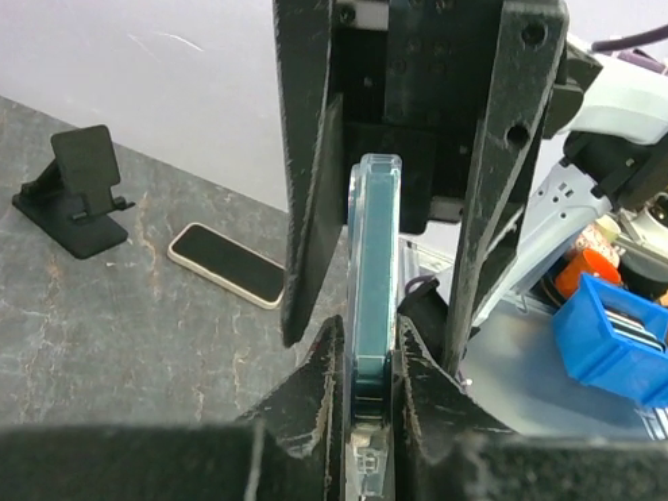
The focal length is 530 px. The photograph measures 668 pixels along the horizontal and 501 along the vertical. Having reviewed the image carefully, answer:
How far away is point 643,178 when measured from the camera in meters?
0.473

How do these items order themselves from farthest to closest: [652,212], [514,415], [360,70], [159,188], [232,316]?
[652,212], [159,188], [514,415], [232,316], [360,70]

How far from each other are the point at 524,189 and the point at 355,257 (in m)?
0.111

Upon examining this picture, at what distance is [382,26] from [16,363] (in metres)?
0.465

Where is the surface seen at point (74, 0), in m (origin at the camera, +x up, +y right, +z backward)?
(0.327, -0.338, -0.721)

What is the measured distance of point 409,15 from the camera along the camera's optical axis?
183 mm

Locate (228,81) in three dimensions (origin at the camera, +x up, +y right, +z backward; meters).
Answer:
(0.240, -0.148, -0.769)

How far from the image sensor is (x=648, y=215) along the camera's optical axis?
135.8 cm

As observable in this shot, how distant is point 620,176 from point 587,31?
1.076 feet

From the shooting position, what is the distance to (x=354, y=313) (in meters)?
0.119

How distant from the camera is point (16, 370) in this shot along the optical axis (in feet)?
1.611

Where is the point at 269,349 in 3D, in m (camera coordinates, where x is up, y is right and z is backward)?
(-0.115, -0.075, -0.625)

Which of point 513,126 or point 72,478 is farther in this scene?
point 513,126

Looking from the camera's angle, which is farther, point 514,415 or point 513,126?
point 514,415

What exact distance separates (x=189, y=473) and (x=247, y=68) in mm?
778

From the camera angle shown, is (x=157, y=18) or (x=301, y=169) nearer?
(x=301, y=169)

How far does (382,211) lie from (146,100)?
0.755 meters

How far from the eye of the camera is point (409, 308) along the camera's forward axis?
587 mm

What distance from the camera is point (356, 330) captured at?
0.117 metres

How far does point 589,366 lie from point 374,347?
803 mm

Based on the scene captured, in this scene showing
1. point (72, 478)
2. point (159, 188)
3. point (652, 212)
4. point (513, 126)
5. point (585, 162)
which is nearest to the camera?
point (72, 478)

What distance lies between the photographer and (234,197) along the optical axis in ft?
2.665

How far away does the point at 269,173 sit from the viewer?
848mm
